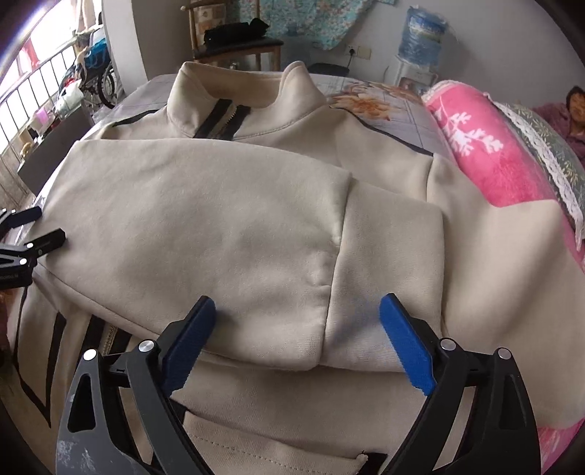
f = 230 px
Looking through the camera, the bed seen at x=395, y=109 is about 9 in away.
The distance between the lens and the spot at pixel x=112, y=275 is 4 in.
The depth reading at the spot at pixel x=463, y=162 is 8 in.
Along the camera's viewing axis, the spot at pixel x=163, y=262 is 4 in out.
